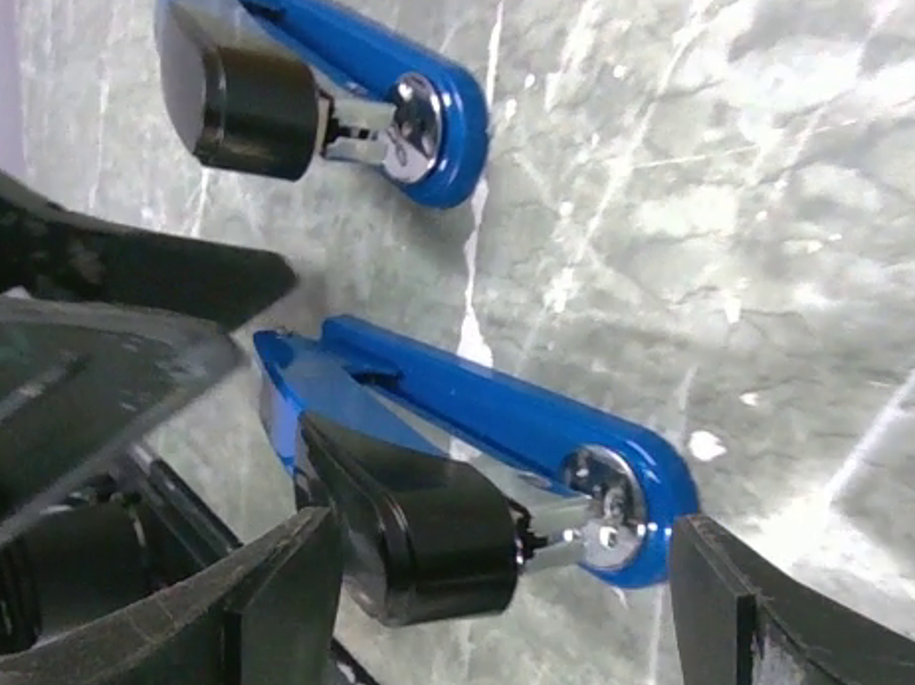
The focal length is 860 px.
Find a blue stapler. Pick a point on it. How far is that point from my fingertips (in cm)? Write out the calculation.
Where the fingertips would meet: at (505, 534), depth ≈ 14.9 cm
Blue stapler: at (298, 84), depth ≈ 19.0 cm
Ahead = object depth − fingertip depth = 19.0 − 14.9 = 4.1 cm
Right of the fingertips ≈ -4.8 cm
Down from the fingertips ≈ -9.5 cm
Total distance = √(ahead² + right² + down²) = √(4.1² + (-4.8)² + (-9.5)²) = 11.4 cm
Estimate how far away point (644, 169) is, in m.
0.18
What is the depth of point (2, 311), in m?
0.19
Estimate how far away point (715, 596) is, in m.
0.11
